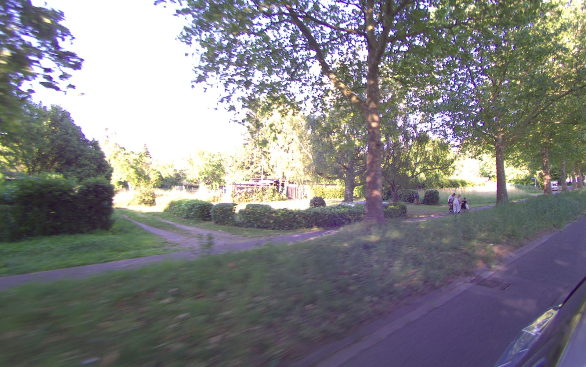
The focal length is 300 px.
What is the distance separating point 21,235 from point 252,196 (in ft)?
65.9

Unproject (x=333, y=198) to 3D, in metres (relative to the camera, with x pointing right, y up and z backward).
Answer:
(5.47, -2.16, -37.43)

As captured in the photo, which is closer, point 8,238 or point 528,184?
point 8,238

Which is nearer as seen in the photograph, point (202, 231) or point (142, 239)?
point (142, 239)

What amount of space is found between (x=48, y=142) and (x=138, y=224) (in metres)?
24.7

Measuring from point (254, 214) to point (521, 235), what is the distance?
11.0 m

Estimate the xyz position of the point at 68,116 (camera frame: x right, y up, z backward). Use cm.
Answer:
(-2789, 775, -3829)

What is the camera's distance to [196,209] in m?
18.1

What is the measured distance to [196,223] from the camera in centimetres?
1734

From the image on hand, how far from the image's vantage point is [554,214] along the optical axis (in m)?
10.2

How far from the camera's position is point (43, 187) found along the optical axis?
1245cm

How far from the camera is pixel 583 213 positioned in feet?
44.5

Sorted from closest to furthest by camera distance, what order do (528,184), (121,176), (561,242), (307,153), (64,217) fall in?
(561,242) → (64,217) → (307,153) → (121,176) → (528,184)

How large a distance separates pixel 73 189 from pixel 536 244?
16.4 m

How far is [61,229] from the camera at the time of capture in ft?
42.1

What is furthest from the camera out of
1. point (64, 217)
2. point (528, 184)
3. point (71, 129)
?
point (528, 184)

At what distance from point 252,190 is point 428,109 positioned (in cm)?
1837

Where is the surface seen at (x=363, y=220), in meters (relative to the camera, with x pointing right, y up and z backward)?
(2.32, -1.22, -9.48)

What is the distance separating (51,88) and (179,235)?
8.05 metres

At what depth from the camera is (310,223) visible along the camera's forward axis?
50.8 feet

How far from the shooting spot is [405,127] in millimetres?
18490

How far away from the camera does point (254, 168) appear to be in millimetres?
53041
